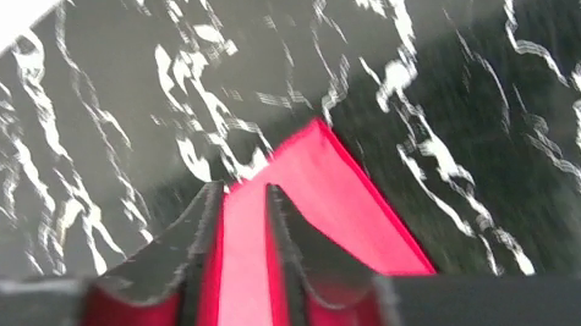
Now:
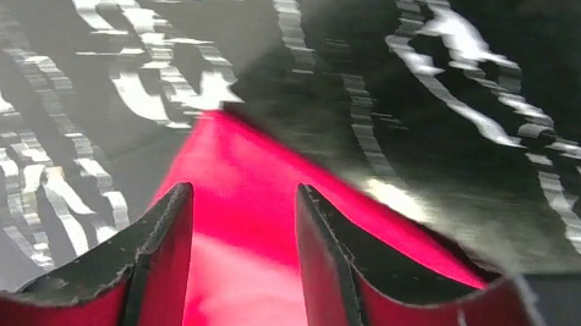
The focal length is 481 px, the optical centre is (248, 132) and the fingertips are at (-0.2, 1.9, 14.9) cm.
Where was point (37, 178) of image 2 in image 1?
[74, 214]
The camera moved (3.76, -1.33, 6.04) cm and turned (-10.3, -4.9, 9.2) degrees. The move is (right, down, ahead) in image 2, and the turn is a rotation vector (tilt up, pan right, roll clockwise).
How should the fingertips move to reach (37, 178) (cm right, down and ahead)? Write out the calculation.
Match in image 1: (74, 214)
Lens distortion: small
With the camera's turn undone = (74, 214) rotated by (10.3, 4.9, -9.2) degrees = (130, 148)
Shift in x = 130 - 37 = 93 px
Pixels from centre = 130 - 248 = -118 px
Depth = (focal length * move right - pixels from centre * move ahead) / shift = (481 * 3.76 - (-118) * 6.04) / 93 = (1808.56 - (-712.72)) / 93 = 2521.28 / 93 = 27.1 cm
Right of the camera ~ -12.0 cm
Down from the camera ~ 2.7 cm
Offset = (right, down, depth) - fingertips = (-12.0, 2.7, 27.1) - (-0.2, 1.9, 14.9) = (-11.8, 0.8, 12.2) cm
Would closing now pinch that exact spot? no
